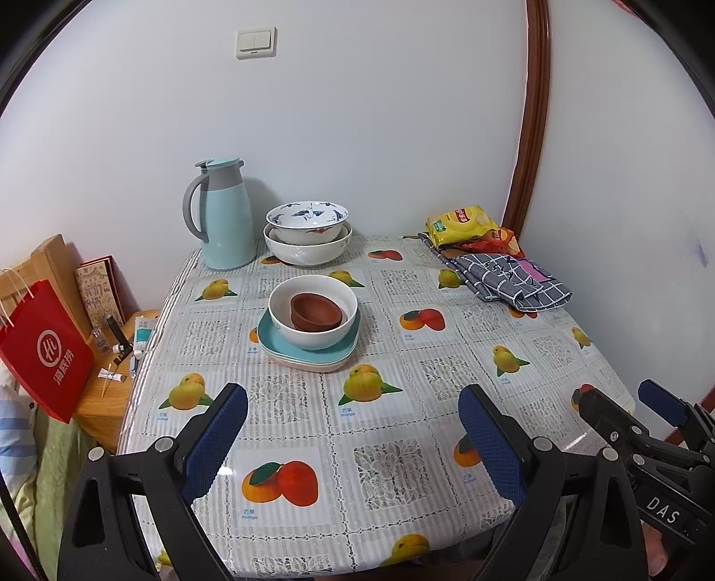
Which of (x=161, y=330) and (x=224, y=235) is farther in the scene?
(x=224, y=235)

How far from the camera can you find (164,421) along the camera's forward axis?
0.272 m

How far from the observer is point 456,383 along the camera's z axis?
36.3 centimetres

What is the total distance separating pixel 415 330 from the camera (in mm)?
444

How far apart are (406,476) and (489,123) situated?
87.1 centimetres

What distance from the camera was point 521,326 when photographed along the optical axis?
18.51 inches

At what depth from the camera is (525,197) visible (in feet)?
2.332

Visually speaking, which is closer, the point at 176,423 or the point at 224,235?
the point at 176,423

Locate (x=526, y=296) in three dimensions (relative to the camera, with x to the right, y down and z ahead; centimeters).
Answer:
(36.3, -3.0, 49.4)

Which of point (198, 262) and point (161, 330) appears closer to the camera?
point (161, 330)

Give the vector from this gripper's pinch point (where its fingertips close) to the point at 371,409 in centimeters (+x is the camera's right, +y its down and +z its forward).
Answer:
(2.3, 8.8, 19.7)

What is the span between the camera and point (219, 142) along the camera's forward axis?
49.8 centimetres

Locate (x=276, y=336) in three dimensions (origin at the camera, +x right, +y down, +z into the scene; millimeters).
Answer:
(-112, 38, 393)

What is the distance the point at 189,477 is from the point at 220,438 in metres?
0.023

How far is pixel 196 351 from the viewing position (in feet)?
1.214

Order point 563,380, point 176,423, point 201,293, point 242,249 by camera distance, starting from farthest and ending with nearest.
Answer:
point 242,249, point 201,293, point 563,380, point 176,423

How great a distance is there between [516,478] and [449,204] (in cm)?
80.6

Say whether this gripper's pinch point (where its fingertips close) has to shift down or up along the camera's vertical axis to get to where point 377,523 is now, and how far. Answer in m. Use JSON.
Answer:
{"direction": "down", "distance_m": 0.179}

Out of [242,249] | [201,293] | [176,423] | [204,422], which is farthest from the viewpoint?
[242,249]

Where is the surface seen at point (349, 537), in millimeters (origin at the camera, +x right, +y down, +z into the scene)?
(-4, 223, 203)

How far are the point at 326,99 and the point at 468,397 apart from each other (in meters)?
0.666

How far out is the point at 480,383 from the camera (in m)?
0.364

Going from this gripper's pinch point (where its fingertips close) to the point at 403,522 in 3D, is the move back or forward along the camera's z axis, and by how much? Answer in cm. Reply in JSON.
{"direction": "forward", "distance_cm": 8.7}

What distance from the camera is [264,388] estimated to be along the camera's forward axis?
33.8 centimetres

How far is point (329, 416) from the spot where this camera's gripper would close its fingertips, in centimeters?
20.8

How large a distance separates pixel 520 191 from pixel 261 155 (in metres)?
0.778

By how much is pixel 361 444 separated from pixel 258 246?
0.531m
